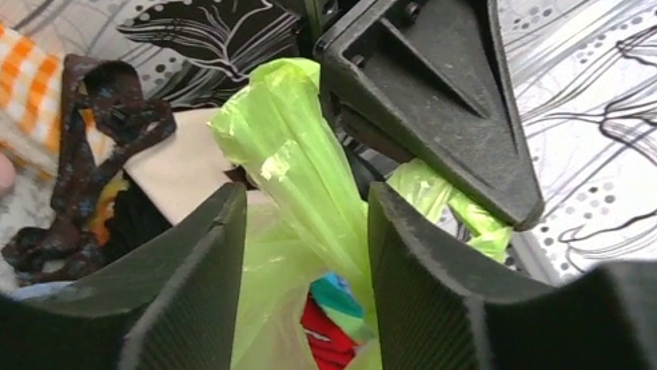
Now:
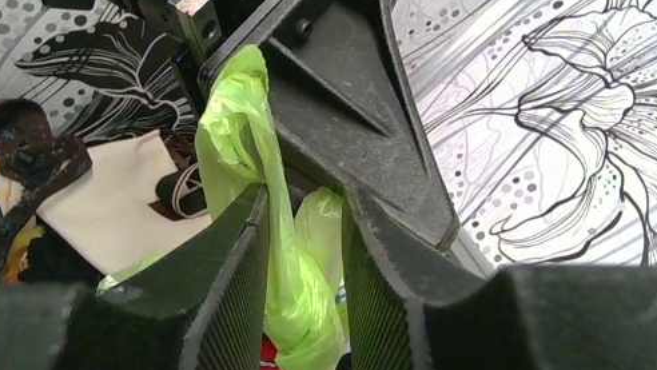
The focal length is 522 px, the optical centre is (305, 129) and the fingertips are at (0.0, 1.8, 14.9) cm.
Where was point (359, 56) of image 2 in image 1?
[462, 41]
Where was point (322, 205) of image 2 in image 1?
[416, 175]
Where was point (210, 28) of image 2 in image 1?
[329, 5]
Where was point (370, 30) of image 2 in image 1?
[474, 17]
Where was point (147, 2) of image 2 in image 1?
out of view
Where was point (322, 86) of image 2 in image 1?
[426, 66]
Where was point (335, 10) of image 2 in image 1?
out of view
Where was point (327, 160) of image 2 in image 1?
[425, 135]
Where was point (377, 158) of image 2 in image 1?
[471, 137]
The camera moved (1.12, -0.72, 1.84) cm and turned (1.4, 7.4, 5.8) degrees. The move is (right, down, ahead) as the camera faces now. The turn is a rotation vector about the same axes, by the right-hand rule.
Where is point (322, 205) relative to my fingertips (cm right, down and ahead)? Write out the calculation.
Same point in image 1: (416, 175)
Lens distortion: small
Without the rotation = (416, 175) rotated by (-1.4, -7.4, -5.8) degrees = (352, 179)
Shift in x = 352 - 322 = 30 px
Pixels from centre = 352 - 305 = 47 px
Depth = (focal length * move right - pixels from centre * move ahead) / shift = (522 * 1.12 - 47 * 1.84) / 30 = (584.64 - 86.48) / 30 = 498.16 / 30 = 16.6 cm
Right of the camera = (x - centre x) * depth / focal length = (322 - 305) * 16.6 / 522 = 0.5 cm
Down from the camera = (y - centre y) * depth / focal length = (205 - 129) * 16.6 / 522 = 2.4 cm
Offset = (right, down, depth) - fingertips = (0.5, 2.4, 16.6) - (0.0, 1.8, 14.9) = (0.5, 0.6, 1.7) cm
Is that point where the fingertips would close? maybe
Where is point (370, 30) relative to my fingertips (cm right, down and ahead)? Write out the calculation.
Same point in image 1: (474, 17)
Lens distortion: small, but there's too little parallax to triangulate reliably
Depth: about 17.6 cm
Right of the camera = (x - centre x) * depth / focal length = (370 - 305) * 17.6 / 522 = 2.2 cm
Down from the camera = (y - centre y) * depth / focal length = (30 - 129) * 17.6 / 522 = -3.3 cm
Offset = (right, down, depth) - fingertips = (2.2, -3.3, 17.6) - (0.0, 1.8, 14.9) = (2.2, -5.1, 2.7) cm
Is that point where the fingertips would close? no
